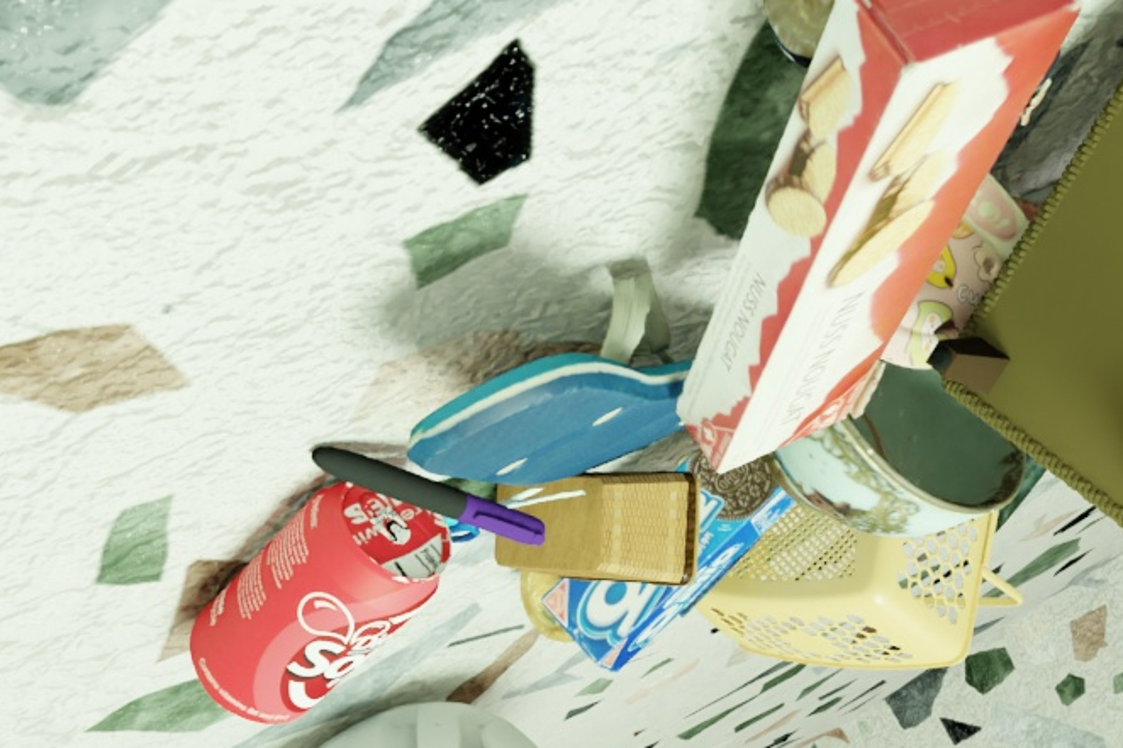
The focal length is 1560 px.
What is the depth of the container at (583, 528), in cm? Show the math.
Edge pixels: (494, 540), (696, 545)
Real size across the line of sight: about 11.0 cm
Size in the image = sqrt((696 - 494)^2 + (545 - 540)^2) = 202 px
Distance from the camera = focal length * real size / size in the image = 1560 * 11.0 / 202 = 85.0 cm
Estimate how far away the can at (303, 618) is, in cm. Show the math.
Edge pixels: (411, 506), (219, 706)
Real size across the line of sight: about 13.7 cm
Size in the image = sqrt((411 - 219)^2 + (706 - 506)^2) = 277 px
Distance from the camera = focal length * real size / size in the image = 1560 * 13.7 / 277 = 77.2 cm
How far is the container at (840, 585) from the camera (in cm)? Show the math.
Edge pixels: (718, 582), (1022, 599)
Real size across the line of sight: about 20.2 cm
Size in the image = sqrt((1022 - 718)^2 + (599 - 582)^2) = 304 px
Distance from the camera = focal length * real size / size in the image = 1560 * 20.2 / 304 = 103.7 cm
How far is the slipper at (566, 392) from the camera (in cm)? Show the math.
Edge pixels: (408, 457), (650, 274)
Real size across the line of sight: about 14.0 cm
Size in the image = sqrt((650 - 408)^2 + (457 - 274)^2) = 303 px
Distance from the camera = focal length * real size / size in the image = 1560 * 14.0 / 303 = 72.1 cm
